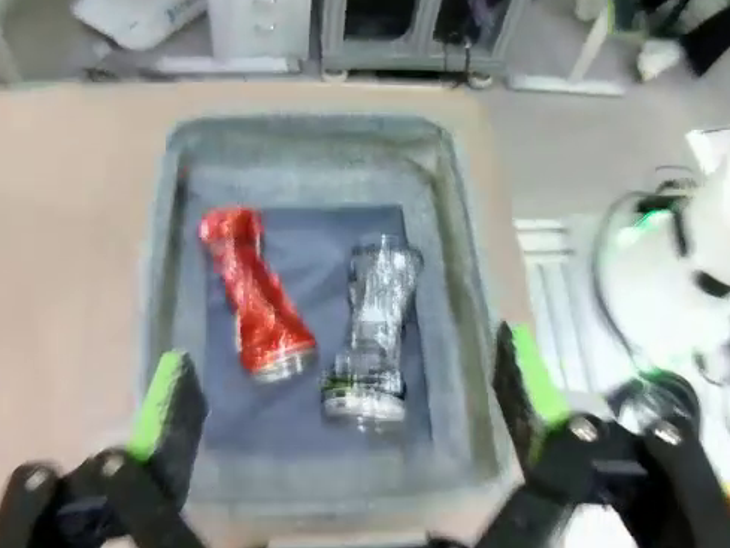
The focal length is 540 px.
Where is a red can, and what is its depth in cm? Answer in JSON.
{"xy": [254, 293], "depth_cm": 36.3}
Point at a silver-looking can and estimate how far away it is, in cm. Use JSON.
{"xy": [378, 323], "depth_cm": 36.9}
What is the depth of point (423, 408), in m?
0.37
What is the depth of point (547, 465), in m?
0.09
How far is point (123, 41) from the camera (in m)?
1.70
